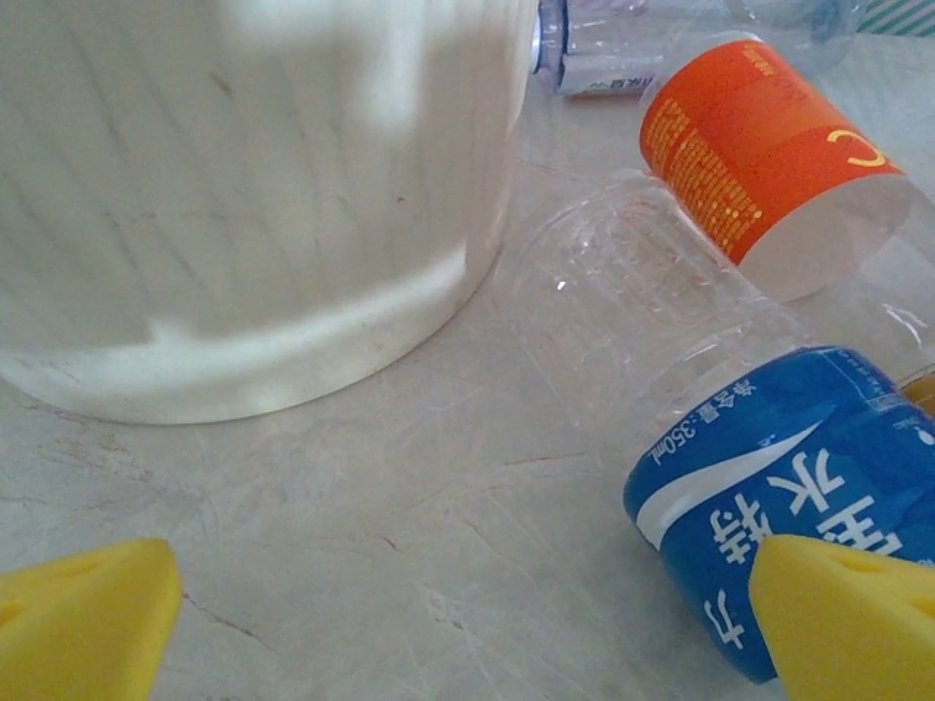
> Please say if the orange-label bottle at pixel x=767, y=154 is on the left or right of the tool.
My answer: right.
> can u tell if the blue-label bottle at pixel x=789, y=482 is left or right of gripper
Right, as far as I can tell.
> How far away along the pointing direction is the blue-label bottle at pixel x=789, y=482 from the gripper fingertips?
I'd say 1.3 centimetres.
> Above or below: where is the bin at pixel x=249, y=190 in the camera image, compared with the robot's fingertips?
In the camera image, the bin at pixel x=249, y=190 is above the robot's fingertips.
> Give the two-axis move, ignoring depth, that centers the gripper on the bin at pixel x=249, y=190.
Roughly 4.4 centimetres to the left and 5.1 centimetres up.
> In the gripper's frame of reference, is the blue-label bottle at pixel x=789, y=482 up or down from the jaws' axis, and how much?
Just 0.6 centimetres up.
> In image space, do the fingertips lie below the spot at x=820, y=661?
No.
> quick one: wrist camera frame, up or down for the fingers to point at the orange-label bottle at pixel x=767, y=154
I'd say up.
